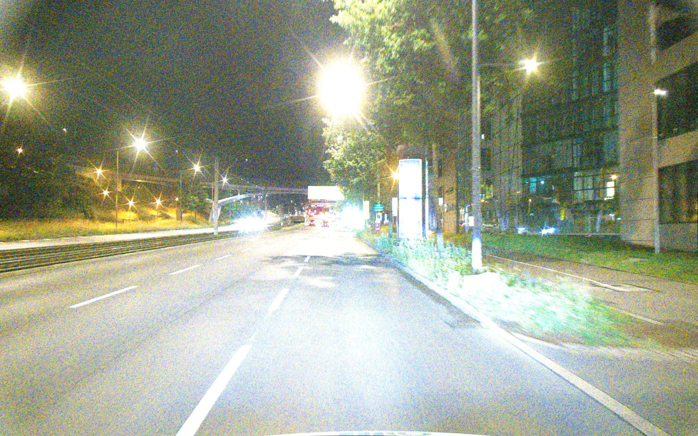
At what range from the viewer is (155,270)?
53.0 ft

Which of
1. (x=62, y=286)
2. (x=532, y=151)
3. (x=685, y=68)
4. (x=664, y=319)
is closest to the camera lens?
(x=664, y=319)

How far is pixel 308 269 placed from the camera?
17741mm

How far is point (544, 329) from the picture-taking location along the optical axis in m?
8.06

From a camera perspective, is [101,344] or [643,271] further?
[643,271]

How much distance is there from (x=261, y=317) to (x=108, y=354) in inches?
113

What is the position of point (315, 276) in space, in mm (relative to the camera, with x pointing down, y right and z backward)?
(1599, -1061, -15883)

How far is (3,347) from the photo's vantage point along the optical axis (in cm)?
648

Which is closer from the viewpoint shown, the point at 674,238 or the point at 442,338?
the point at 442,338

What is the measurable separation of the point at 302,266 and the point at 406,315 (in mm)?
9695

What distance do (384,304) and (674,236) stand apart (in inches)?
685

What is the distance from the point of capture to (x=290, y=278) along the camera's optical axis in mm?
15117

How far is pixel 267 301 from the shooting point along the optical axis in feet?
35.2

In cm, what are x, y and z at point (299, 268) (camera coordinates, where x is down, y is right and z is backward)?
(159, -171, -1820)

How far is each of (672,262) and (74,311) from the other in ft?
46.9

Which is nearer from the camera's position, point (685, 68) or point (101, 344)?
point (101, 344)

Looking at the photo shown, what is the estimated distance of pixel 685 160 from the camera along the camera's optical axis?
73.7 feet

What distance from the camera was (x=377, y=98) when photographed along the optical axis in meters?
21.1

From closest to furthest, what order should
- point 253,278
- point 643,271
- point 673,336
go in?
point 673,336, point 253,278, point 643,271

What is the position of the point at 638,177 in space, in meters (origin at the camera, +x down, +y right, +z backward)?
(-1.56, 12.57, -25.98)

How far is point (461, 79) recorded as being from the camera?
830 inches

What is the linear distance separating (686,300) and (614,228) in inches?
944

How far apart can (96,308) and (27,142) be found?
226ft
